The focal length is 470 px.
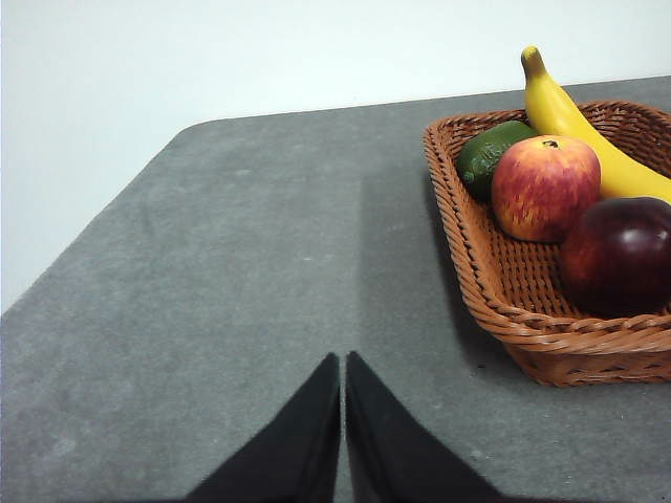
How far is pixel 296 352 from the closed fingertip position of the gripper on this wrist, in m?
0.176

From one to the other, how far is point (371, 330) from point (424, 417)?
0.071 metres

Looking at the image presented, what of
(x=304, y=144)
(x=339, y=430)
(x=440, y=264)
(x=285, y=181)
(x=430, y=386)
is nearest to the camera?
(x=339, y=430)

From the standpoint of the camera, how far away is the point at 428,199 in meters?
0.440

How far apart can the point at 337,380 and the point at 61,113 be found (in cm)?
79.2

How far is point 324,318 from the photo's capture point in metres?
0.317

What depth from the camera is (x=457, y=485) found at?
0.226 feet

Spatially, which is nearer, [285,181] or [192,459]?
[192,459]

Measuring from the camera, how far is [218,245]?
0.411 m

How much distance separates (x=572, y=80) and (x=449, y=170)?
0.461m

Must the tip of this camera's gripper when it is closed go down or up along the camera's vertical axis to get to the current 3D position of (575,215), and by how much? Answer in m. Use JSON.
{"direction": "up", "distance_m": 0.054}

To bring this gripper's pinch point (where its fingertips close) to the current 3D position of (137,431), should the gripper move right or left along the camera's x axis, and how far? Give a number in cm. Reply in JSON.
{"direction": "left", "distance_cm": 11.1}

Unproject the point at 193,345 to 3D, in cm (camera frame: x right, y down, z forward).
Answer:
(-9.7, 6.0, 30.8)

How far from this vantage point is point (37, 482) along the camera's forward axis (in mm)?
236

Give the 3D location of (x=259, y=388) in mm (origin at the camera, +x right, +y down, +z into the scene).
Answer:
(-48, 78, 272)

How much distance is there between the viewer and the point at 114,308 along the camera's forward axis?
1.148ft

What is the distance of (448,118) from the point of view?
0.432 metres

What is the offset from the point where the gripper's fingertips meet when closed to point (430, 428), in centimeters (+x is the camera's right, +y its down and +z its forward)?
(4.3, 5.9, 11.6)

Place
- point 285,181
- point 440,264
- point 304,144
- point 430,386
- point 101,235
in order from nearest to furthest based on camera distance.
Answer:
point 430,386 < point 440,264 < point 101,235 < point 285,181 < point 304,144

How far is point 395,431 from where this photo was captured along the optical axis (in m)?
0.083

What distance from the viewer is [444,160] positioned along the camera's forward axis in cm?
36.2

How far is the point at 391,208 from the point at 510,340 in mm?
242

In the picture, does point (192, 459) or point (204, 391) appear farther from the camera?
point (204, 391)

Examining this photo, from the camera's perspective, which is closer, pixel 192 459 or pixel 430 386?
pixel 192 459

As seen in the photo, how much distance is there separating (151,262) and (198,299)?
78 millimetres

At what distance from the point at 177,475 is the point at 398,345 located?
0.451ft

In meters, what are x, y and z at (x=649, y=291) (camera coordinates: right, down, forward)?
(0.159, 0.021, 0.249)
